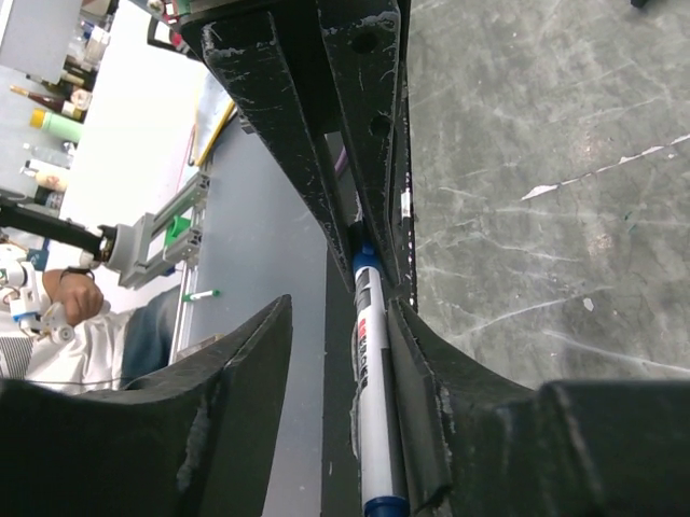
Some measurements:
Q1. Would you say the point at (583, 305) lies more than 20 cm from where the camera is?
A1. Yep

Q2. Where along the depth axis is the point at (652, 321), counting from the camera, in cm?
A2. 22.9 cm

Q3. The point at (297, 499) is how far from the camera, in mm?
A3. 407 mm

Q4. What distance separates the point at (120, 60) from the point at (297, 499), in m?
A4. 2.490 m

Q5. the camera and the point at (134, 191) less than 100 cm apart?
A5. Nope

